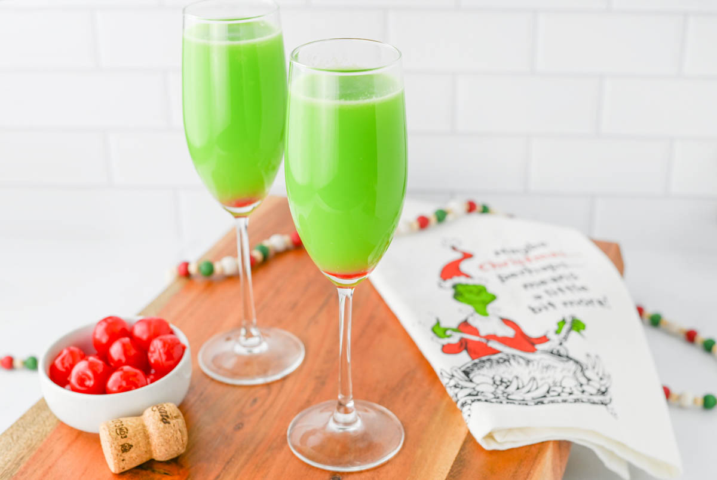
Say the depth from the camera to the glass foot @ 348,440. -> 67.2 centimetres
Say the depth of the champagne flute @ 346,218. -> 61.5 centimetres
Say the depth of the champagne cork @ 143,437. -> 64.8 centimetres
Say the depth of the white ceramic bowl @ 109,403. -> 66.0 centimetres
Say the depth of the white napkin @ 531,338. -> 75.8 centimetres
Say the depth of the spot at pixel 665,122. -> 99.5 centimetres
